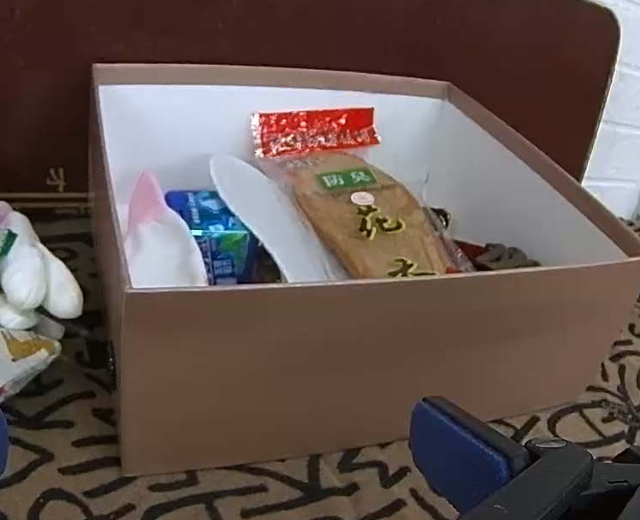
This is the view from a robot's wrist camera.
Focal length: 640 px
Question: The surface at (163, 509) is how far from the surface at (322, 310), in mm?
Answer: ~123 mm

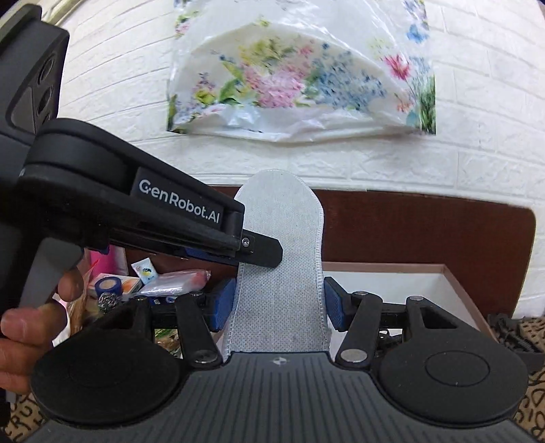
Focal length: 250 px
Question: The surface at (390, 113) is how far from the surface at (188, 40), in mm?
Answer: ~365 mm

